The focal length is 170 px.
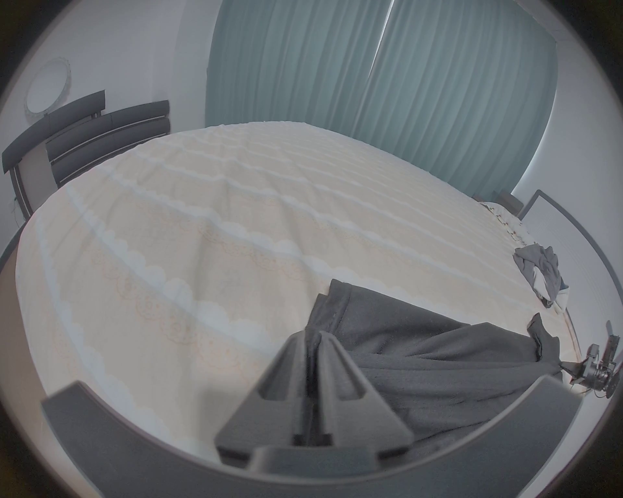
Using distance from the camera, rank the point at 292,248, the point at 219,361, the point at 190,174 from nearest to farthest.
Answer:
the point at 219,361 → the point at 292,248 → the point at 190,174

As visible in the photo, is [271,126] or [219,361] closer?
[219,361]

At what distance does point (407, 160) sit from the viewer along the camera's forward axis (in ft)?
4.075

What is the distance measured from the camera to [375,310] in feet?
0.396

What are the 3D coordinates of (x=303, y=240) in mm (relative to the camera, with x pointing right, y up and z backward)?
(-6, 8, -164)

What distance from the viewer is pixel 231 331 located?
0.092 metres

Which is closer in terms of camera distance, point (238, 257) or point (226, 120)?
point (238, 257)

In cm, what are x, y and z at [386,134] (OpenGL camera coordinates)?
(64.6, 96.6, -117.7)

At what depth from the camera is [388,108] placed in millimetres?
1041

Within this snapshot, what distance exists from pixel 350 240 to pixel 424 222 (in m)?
0.199

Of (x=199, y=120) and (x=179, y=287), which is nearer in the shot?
(x=179, y=287)

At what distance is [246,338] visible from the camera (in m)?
0.091

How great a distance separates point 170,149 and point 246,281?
0.364 m

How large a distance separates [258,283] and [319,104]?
1668 mm

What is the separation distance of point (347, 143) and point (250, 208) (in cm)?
70.2

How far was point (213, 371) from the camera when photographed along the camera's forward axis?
0.073 metres

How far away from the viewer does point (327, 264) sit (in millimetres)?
151

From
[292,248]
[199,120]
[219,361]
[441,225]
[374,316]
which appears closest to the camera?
[219,361]

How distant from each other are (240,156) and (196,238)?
0.237 meters

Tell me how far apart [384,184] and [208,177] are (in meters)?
0.359

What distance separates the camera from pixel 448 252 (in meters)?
0.229

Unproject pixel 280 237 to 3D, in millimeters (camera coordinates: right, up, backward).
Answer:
(-28, 11, -158)

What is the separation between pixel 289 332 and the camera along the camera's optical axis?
101 millimetres
